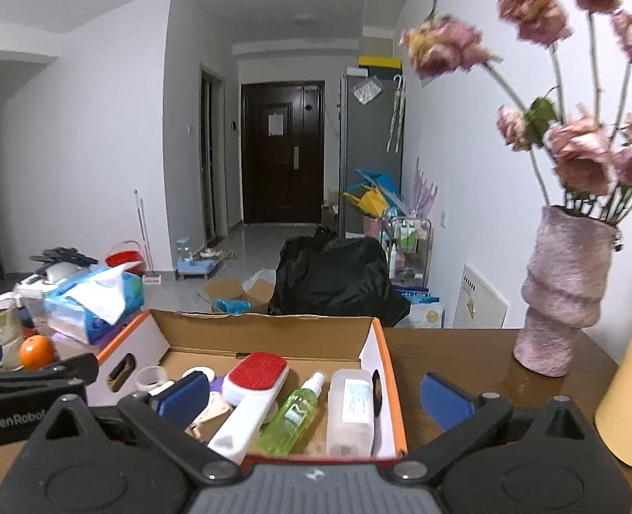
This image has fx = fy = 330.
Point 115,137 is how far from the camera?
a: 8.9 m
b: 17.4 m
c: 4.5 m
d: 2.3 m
d
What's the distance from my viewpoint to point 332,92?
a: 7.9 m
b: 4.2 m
b
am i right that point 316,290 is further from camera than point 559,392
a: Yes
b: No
a
